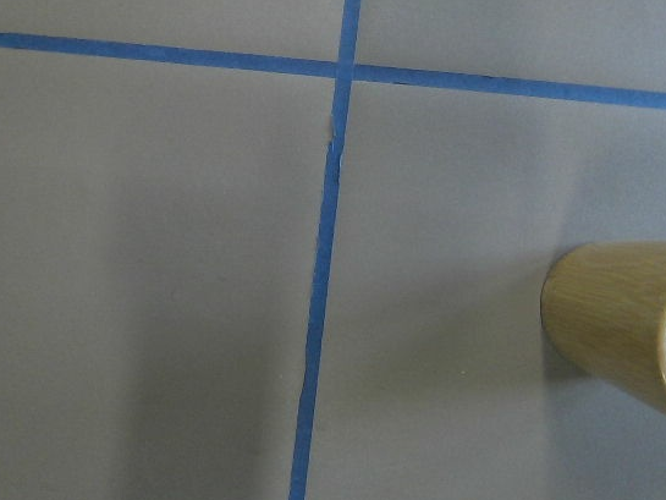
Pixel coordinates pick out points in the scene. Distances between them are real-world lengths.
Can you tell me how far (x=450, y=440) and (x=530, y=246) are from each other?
0.131 m

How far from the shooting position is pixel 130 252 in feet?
1.178

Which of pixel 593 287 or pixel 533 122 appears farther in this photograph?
pixel 533 122

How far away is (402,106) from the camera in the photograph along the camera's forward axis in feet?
1.160

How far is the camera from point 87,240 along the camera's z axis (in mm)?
359

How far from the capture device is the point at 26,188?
0.360 m

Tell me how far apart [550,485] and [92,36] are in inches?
15.95

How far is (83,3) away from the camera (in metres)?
0.357

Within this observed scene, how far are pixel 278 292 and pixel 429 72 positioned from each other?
16.8cm

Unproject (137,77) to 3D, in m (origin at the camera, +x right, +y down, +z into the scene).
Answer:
(-0.125, -0.110, 0.357)

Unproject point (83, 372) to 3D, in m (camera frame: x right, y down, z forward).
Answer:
(-0.160, 0.078, 0.361)

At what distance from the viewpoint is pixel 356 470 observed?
0.358 m

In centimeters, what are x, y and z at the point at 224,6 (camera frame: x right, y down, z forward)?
(-6.9, -15.4, 35.5)

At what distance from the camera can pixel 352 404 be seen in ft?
1.172

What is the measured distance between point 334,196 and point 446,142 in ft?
0.255

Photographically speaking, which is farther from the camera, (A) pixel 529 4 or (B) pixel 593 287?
(A) pixel 529 4

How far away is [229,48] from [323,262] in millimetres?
148

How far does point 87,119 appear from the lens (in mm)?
358

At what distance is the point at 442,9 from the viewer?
35.2 centimetres

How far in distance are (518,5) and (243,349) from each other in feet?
0.903

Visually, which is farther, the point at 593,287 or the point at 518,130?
the point at 518,130
